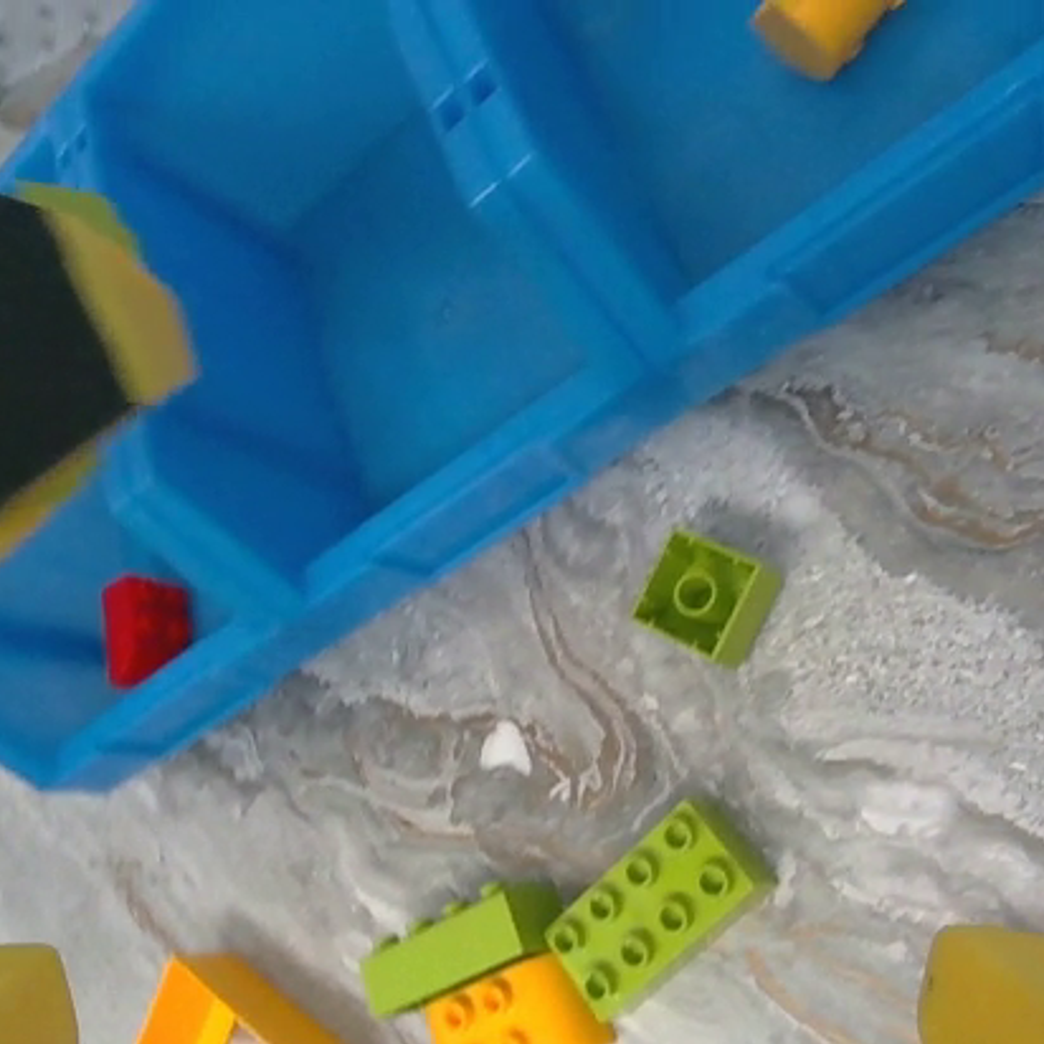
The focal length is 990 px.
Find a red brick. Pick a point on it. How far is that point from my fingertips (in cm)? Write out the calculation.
Where the fingertips would meet: pixel (496, 983), depth: about 9.3 cm
Red brick: pixel (143, 629), depth: about 42.9 cm
Ahead = object depth - fingertip depth = 42.9 - 9.3 = 33.6 cm
Right of the fingertips: about -15.0 cm
Down from the fingertips: about -2.7 cm
Straight-line distance = sqrt(ahead^2 + right^2 + down^2) = sqrt(33.6^2 + (-15.0)^2 + (-2.7)^2) = 36.9 cm
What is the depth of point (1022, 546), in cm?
26.5
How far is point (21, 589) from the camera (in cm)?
41.8
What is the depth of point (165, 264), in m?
0.37
